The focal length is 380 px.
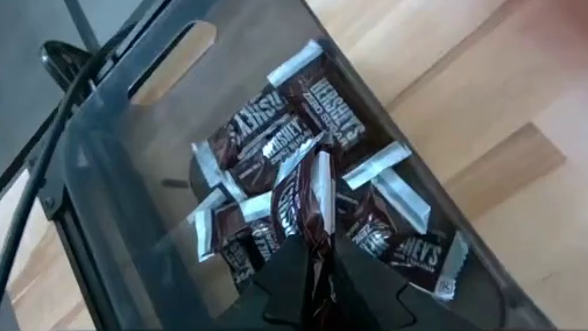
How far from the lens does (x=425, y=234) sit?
16.2cm

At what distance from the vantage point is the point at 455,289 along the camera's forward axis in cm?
16.2

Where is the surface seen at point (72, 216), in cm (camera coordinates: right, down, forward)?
(-15.9, 3.6, 26.4)

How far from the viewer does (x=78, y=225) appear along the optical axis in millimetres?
262

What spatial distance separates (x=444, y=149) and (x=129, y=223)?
0.604 feet

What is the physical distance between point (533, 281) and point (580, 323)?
22 millimetres

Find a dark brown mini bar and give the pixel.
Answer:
(309,206)

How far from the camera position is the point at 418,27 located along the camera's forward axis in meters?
0.194

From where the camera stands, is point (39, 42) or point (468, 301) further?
point (39, 42)

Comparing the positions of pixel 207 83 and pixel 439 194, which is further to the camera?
pixel 207 83

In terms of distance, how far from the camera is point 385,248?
159 millimetres

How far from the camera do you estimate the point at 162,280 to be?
0.217 metres

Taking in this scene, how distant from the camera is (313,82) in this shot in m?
0.191

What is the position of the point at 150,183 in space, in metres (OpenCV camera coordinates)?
(-0.096, 0.012, 0.250)

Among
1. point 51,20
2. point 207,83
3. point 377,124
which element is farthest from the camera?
point 51,20

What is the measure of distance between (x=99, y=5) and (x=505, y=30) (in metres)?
1.855

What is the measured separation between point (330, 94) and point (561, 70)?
10.0 centimetres

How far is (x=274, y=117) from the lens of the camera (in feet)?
0.655
